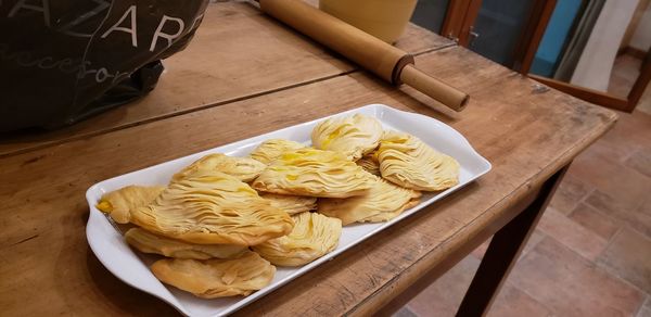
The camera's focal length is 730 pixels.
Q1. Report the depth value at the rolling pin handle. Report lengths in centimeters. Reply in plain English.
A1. Depth: 78.2cm.

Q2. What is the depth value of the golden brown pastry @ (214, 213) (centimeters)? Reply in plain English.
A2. Depth: 52.4cm.

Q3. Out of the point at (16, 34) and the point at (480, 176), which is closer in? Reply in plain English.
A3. The point at (16, 34) is nearer.

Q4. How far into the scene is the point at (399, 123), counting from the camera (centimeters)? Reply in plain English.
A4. The depth is 72.6cm.

